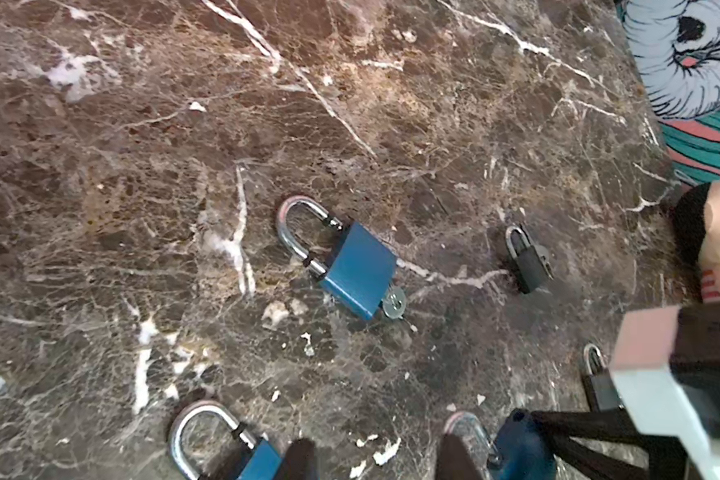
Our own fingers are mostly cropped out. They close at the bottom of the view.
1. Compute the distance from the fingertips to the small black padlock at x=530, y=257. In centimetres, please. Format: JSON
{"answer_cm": 33.9}
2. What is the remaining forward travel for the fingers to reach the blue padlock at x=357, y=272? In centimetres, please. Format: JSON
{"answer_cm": 18.0}
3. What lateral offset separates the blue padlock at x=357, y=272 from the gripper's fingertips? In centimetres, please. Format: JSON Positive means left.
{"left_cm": 0.4}
